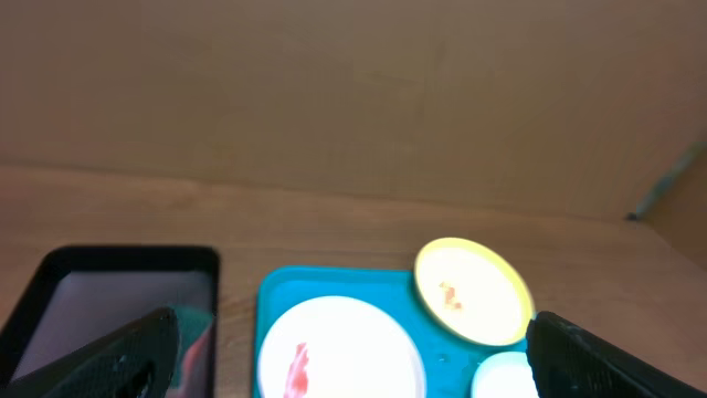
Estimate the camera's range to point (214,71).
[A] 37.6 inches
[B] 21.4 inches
B
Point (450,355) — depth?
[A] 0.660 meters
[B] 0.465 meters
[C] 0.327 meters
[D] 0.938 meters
B
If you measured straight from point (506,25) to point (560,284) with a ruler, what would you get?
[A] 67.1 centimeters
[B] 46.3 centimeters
B
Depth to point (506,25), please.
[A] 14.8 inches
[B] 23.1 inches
B
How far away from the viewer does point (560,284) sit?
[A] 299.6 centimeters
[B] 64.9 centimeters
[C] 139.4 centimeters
B
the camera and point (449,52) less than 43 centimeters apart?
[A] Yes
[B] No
B
